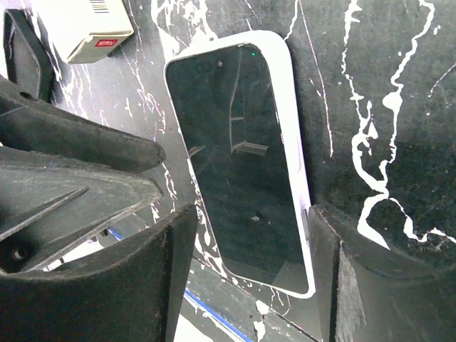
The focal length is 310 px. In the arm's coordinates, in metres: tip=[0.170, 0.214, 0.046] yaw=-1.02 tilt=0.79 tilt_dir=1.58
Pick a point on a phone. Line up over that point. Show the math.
Phone: at (229, 76)
Where the gripper would land: (276, 194)
Offset right in the picture ≈ -0.030 m
Offset up in the picture ≈ 0.057 m
Picture right, in the arm's axes = (cos(yaw), sin(yaw)) = (cos(-1.02), sin(-1.02)) = (0.523, -0.852)
Picture up, in the arm's axes = (-sin(yaw), cos(yaw)) = (0.852, 0.523)
Move = offset right · picture right + offset up · picture up = -0.030 · (0.523, -0.852) + 0.057 · (0.852, 0.523) = (0.033, 0.055) m
New position = tip + move = (0.170, 0.214) + (0.033, 0.055) = (0.203, 0.269) m
Length of the move = √(0.033² + 0.055²) = 0.064 m
Already lined up (within 0.02 m)? 0.064 ≥ 0.02, so no
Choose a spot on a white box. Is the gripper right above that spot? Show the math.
White box: at (87, 24)
Where the gripper would land: (276, 194)
Offset right in the picture ≈ -0.133 m
Offset up in the picture ≈ 0.078 m
Picture right, in the arm's axes = (cos(yaw), sin(yaw)) = (cos(-1.02), sin(-1.02)) = (0.523, -0.852)
Picture up, in the arm's axes = (-sin(yaw), cos(yaw)) = (0.852, 0.523)
Move = offset right · picture right + offset up · picture up = -0.133 · (0.523, -0.852) + 0.078 · (0.852, 0.523) = (-0.003, 0.154) m
New position = tip + move = (0.170, 0.214) + (-0.003, 0.154) = (0.167, 0.368) m
Length of the move = √((-0.003)² + 0.154²) = 0.154 m
Lined up (within 0.02 m)? 0.154 ≥ 0.02, so no
